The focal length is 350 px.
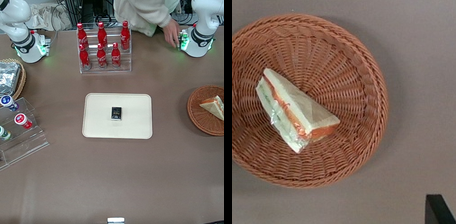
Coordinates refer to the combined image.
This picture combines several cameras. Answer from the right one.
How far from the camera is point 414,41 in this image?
57.6cm

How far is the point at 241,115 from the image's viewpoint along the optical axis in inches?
24.66

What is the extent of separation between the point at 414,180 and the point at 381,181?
0.201 ft

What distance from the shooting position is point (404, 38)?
0.58 m

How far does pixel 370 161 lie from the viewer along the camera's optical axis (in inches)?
25.84

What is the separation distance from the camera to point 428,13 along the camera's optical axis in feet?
1.83

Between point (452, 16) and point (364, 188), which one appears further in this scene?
point (364, 188)

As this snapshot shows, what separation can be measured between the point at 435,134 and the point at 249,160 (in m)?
0.33

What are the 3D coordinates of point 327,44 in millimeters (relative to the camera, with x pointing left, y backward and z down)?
(26, -575, -112)

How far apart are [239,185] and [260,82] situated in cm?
22.3

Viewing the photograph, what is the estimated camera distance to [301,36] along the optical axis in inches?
22.66

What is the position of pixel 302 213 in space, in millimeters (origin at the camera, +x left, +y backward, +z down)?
(79, -705, 197)

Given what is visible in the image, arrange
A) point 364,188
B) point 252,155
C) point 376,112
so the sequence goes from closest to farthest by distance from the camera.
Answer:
1. point 376,112
2. point 252,155
3. point 364,188

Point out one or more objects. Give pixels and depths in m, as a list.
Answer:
- sandwich (295,111): 0.527 m

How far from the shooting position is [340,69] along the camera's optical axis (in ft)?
1.93

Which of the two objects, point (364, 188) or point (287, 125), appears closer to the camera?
point (287, 125)

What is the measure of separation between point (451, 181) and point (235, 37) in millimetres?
460

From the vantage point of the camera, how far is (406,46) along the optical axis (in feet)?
1.90
